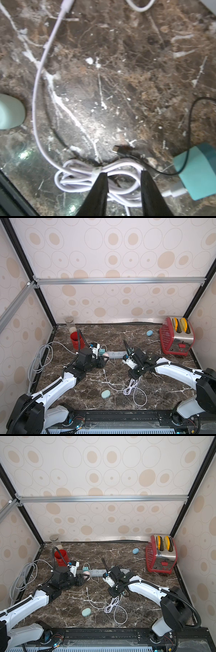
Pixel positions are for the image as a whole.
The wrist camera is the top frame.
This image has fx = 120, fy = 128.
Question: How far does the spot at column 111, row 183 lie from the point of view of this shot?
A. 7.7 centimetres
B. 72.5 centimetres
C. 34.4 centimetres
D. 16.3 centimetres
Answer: D. 16.3 centimetres

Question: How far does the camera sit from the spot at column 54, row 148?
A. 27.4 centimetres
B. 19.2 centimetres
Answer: B. 19.2 centimetres

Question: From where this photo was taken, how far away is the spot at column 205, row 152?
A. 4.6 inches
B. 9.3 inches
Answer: A. 4.6 inches

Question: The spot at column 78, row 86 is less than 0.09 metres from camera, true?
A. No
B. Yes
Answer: A. No

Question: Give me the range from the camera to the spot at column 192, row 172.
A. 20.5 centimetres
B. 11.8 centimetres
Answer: B. 11.8 centimetres

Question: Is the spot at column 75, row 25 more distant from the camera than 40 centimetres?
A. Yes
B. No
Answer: B. No

